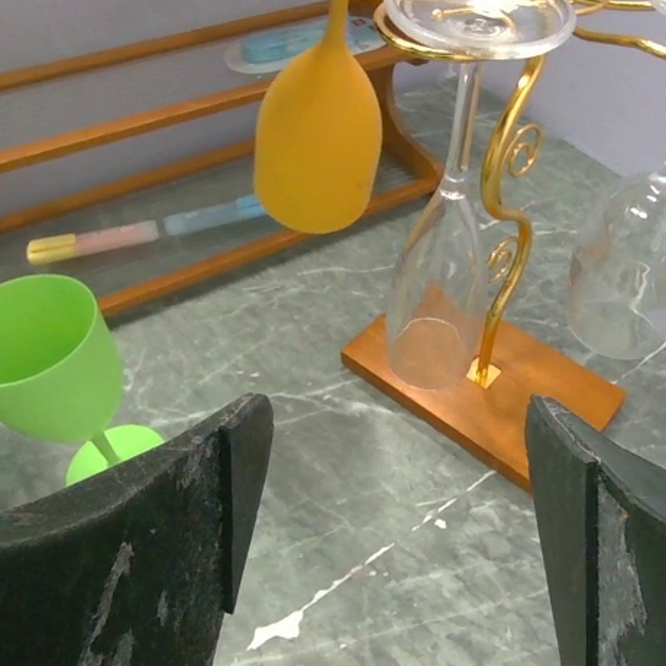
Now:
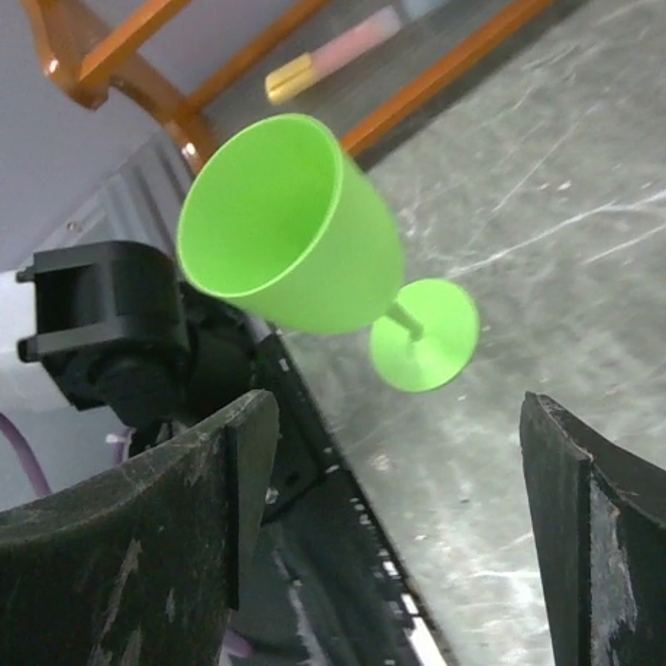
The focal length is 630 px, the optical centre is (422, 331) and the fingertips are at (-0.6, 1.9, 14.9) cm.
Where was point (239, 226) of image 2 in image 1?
out of view
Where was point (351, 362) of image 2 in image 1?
[44, 484]
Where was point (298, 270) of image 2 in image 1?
[44, 378]
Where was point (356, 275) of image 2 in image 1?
[88, 395]
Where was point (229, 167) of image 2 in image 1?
[1, 299]
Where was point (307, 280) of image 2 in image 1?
[48, 388]
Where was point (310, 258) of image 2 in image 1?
[56, 372]
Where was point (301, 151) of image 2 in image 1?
[64, 303]
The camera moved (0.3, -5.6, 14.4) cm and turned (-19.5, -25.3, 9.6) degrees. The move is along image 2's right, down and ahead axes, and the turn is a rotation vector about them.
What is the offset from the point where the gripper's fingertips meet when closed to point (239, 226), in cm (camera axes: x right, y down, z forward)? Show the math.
Match in image 1: out of view, so can't triangulate
Depth by eye ≈ 29.0 cm
Right of the camera = (x - centre x) · depth / focal length = (239 - 422) · 29.0 / 630 = -8.4 cm
Down from the camera = (y - centre y) · depth / focal length = (226 - 331) · 29.0 / 630 = -4.8 cm
Offset = (right, down, depth) - fingertips = (-8.4, -4.8, 29.0) - (-0.6, 1.9, 14.9) = (-7.8, -6.7, 14.1) cm
Between the fingers? no
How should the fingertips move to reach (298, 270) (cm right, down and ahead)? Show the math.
Match in image 1: (44, 378)
Lens distortion: small
Without the rotation = (44, 378) rotated by (19.5, 25.3, -9.6) degrees = (351, 200)
Disparity in y = 200 - 270 = -70 px
Pixels from centre = 200 - 331 = -131 px
Depth = (focal length · move down - pixels from centre · move ahead) / disparity = (630 · (-5.6) - (-131) · 14.4) / (-70) = (-3528 - (-1886.4)) / (-70) = -1641.6 / (-70) = 23.5 cm
Right of the camera = (x - centre x) · depth / focal length = (298 - 422) · 23.5 / 630 = -4.6 cm
Down from the camera = (y - centre y) · depth / focal length = (270 - 331) · 23.5 / 630 = -2.3 cm
Offset = (right, down, depth) - fingertips = (-4.6, -2.3, 23.5) - (-0.6, 1.9, 14.9) = (-4.0, -4.2, 8.6) cm
Between the fingers? no
